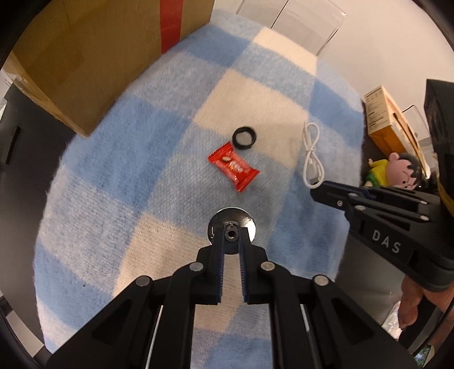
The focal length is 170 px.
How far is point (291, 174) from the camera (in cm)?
19.5
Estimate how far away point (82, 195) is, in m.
0.13
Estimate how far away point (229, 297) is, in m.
0.16
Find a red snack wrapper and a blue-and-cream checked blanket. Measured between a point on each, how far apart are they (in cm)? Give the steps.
Red snack wrapper: at (224, 158), depth ≈ 16.8 cm
Blue-and-cream checked blanket: at (136, 192), depth ≈ 14.9 cm
Gap across the image ≈ 9.1 cm
Depth gap = 16.8 − 14.9 = 1.9 cm
Distance = √(gap across the image² + depth gap²) = √(9.1² + 1.9²) = 9.3 cm
